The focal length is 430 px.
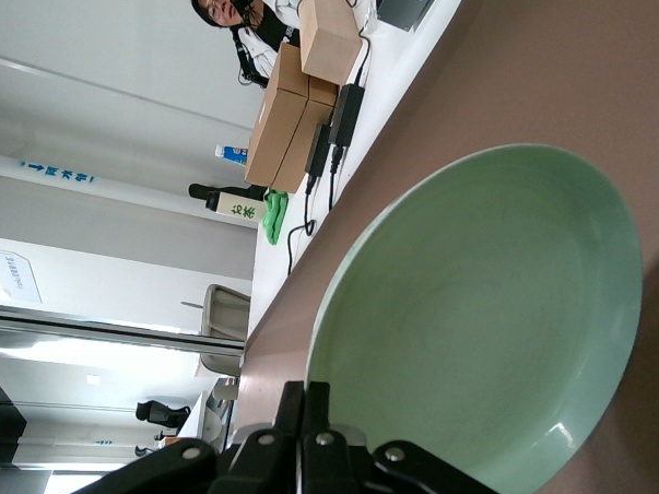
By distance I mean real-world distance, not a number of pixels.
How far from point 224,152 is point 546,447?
1.307m

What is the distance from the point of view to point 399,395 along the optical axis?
0.182 metres

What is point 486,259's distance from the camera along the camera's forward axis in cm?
17.6

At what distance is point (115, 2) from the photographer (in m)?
2.212

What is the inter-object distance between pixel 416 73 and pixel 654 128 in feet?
1.133

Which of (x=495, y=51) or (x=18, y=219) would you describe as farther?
(x=18, y=219)

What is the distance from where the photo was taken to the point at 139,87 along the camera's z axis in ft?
8.321

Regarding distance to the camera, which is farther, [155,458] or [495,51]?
[495,51]

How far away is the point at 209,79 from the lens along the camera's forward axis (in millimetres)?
2515

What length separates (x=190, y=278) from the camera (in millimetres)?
2707

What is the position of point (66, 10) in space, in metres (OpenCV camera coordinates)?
(-1.391, -1.251, 2.229)

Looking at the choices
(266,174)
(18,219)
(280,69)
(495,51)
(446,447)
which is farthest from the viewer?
(18,219)

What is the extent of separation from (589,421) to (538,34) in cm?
29.4

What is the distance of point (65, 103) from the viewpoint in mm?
2580

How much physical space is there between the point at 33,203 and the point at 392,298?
3.056 meters

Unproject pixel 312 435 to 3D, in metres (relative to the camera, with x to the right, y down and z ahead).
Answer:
(-0.005, 0.053, 0.119)

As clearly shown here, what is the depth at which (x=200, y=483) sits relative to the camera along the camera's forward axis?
0.347ft

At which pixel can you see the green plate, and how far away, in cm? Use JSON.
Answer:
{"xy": [482, 320], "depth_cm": 18.5}
